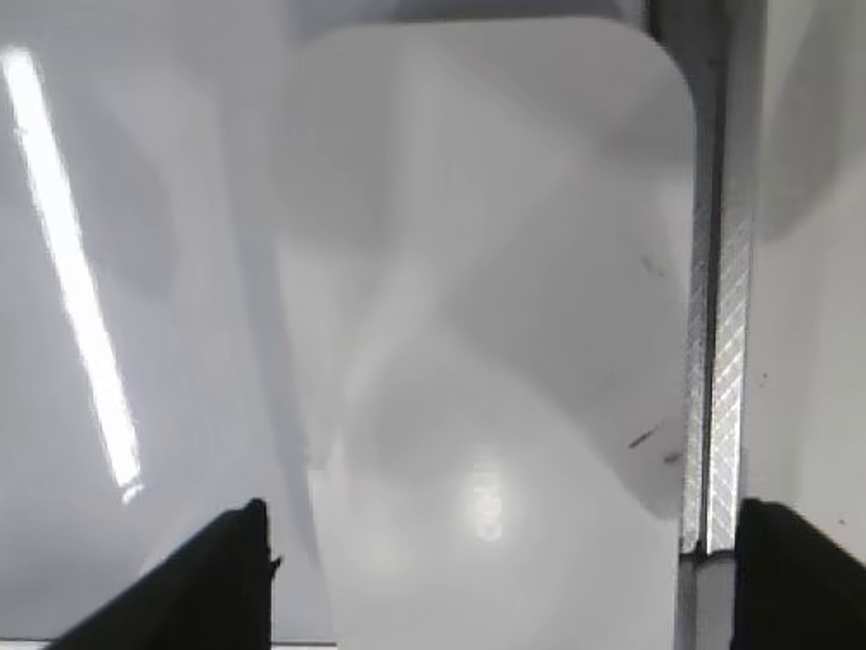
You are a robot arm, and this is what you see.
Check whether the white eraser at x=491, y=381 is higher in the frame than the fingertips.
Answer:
Yep.
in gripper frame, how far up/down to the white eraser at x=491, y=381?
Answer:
2.0 centimeters up.
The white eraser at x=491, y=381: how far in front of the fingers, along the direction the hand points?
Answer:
1.7 centimeters.
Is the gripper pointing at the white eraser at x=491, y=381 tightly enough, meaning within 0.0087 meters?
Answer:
Nope.
